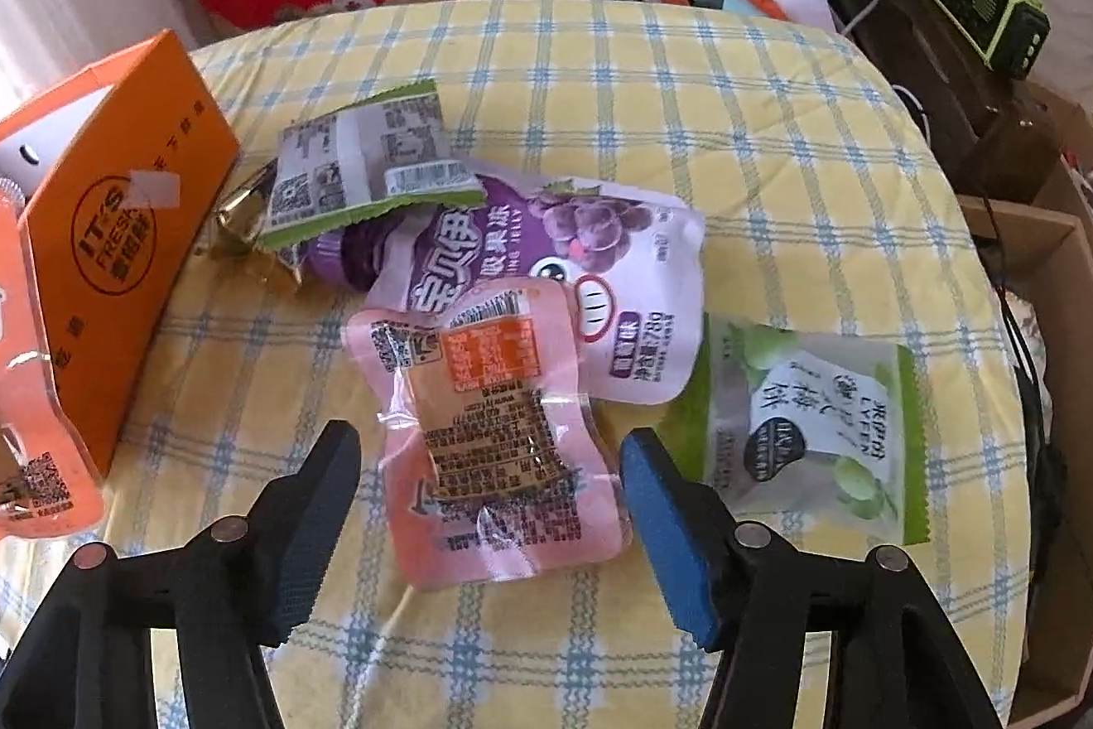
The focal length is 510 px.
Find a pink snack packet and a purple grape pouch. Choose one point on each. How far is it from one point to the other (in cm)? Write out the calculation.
Pink snack packet: pixel (503, 486), depth ~ 11.5 cm
Purple grape pouch: pixel (623, 247), depth ~ 13.1 cm
Difference in the image plane ~ 6.7 cm
Depth difference = 13.1 - 11.5 = 1.6 cm
Straight-line distance = sqrt(difference in the image plane**2 + depth difference**2) = sqrt(6.7**2 + 1.6**2) = 6.9 cm
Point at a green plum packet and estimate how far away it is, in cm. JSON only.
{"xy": [797, 422], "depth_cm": 10.5}
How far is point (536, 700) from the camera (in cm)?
9.9
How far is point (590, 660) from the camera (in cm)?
10.4
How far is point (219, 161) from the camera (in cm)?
20.7
